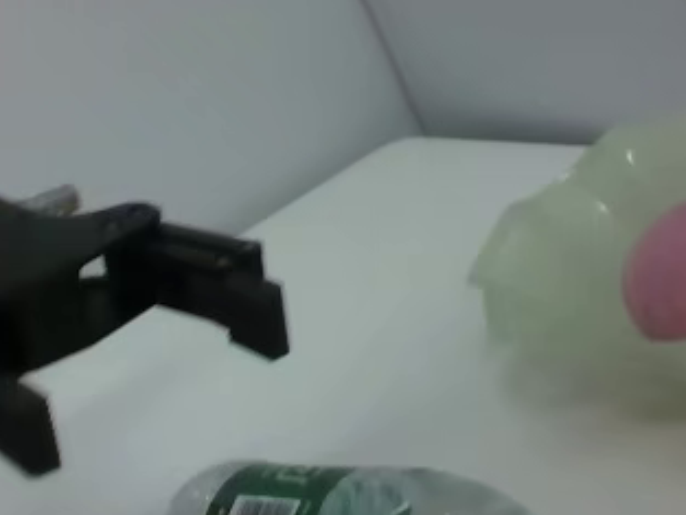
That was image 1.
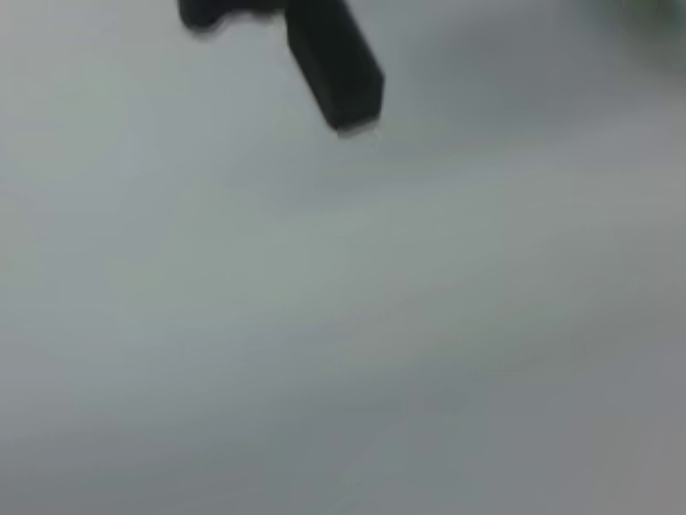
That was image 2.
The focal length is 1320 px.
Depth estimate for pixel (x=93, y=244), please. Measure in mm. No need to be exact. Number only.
337
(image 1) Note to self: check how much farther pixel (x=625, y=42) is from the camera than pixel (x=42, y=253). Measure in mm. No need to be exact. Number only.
364
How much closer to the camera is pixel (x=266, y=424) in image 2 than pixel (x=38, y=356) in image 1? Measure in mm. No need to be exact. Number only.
57
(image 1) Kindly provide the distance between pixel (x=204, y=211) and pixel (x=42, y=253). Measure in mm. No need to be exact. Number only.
590
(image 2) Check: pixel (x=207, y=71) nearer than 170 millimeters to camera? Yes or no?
no
